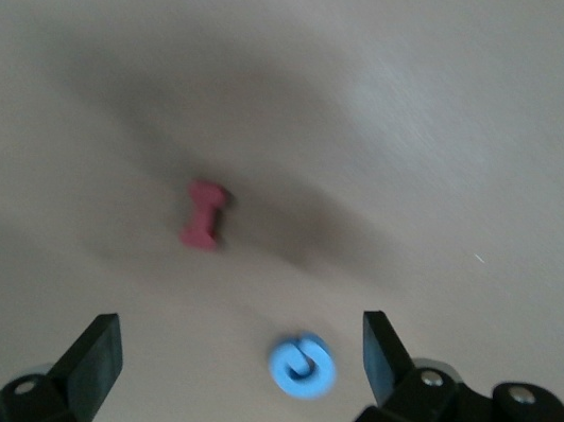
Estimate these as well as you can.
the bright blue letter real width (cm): 3
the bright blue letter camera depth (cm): 21
